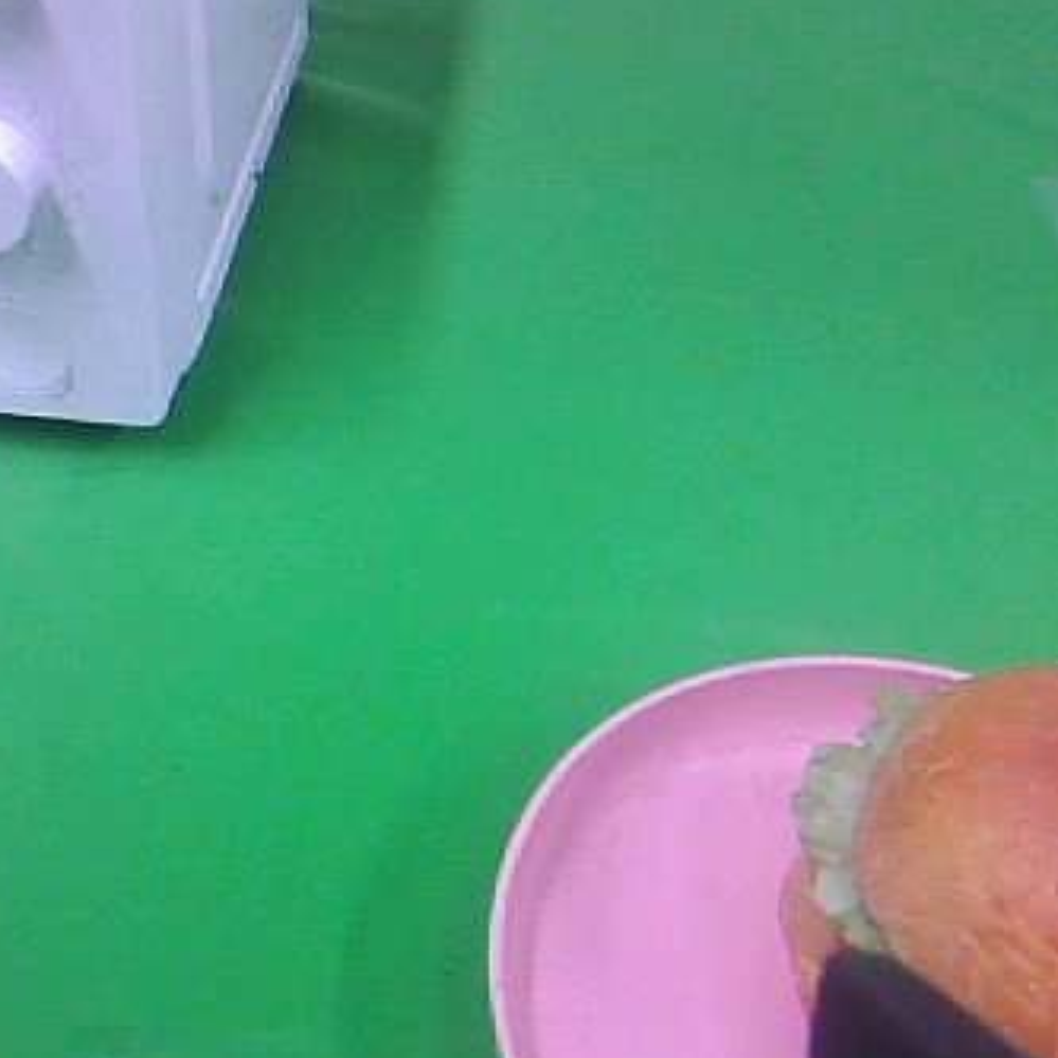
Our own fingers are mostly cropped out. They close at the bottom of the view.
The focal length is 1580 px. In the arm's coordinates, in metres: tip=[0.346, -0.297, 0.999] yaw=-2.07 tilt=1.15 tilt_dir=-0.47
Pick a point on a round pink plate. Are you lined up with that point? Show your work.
Round pink plate: at (656, 983)
Spot straight below the gripper: below the image
Error right in the image ≈ 0.066 m
Error up in the image ≈ 0.155 m
Image right, in the arm's axes = (cos(yaw), sin(yaw)) = (cos(-2.07), sin(-2.07)) = (-0.479, -0.878)
Image up, in the arm's axes = (-sin(yaw), cos(yaw)) = (0.878, -0.479)
Move = error right * image right + error up * image up = 0.066 * (-0.479, -0.878) + 0.155 * (0.878, -0.479) = (0.104, -0.132) m
New position = tip + move = (0.346, -0.297) + (0.104, -0.132) = (0.450, -0.429) m
Distance to move = sqrt(0.104^2 + (-0.132)^2) = 0.168 m
Lined up (within 0.02 m)? 0.168 >= 0.02, so no
